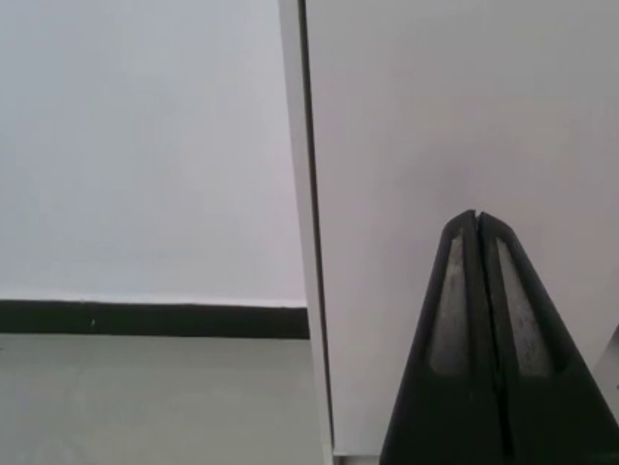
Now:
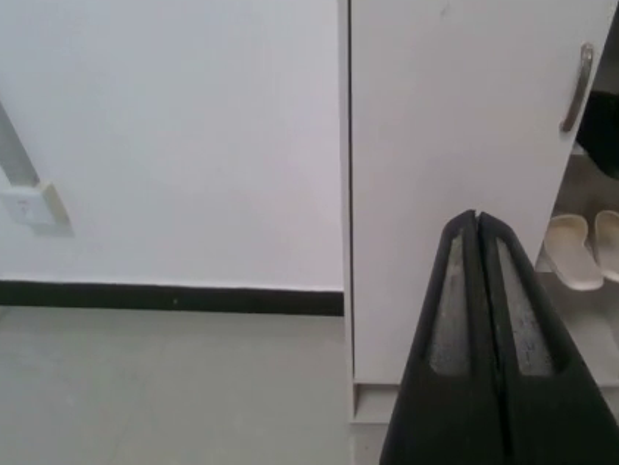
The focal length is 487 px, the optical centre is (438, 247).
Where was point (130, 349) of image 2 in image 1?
[20, 391]
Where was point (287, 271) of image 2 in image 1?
[244, 280]
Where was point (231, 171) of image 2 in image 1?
[146, 133]
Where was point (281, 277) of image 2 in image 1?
[236, 289]
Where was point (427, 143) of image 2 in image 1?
[454, 6]
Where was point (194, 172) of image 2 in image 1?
[91, 135]
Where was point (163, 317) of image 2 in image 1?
[76, 343]
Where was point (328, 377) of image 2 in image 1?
[300, 431]
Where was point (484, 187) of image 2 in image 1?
[570, 120]
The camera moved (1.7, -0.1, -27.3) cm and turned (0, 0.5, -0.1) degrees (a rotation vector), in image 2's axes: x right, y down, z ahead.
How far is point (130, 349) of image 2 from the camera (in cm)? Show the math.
Same point in image 1: (20, 391)
Lens distortion: small
Without the rotation = (20, 391) rotated by (0, -0.5, 0.1) degrees = (12, 391)
Shift in x = 12 - 130 = -118 px
Pixels from centre = 12 - 438 = -426 px
Depth = (focal length * move right - pixels from centre * move ahead) / shift = (487 * 1.7 - (-426) * (-27.3)) / (-118) = (827.9 - 11629.8) / (-118) = -10801.9 / (-118) = 91.5 cm
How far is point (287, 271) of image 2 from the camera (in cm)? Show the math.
Same point in image 1: (244, 280)
Lens distortion: small
Without the rotation = (244, 280) rotated by (0, -0.5, 0.1) degrees = (239, 280)
Shift in x = 239 - 287 = -48 px
Pixels from centre = 239 - 438 = -199 px
Depth = (focal length * move right - pixels from centre * move ahead) / shift = (487 * 1.7 - (-199) * (-27.3)) / (-48) = (827.9 - 5432.7) / (-48) = -4604.8 / (-48) = 95.9 cm
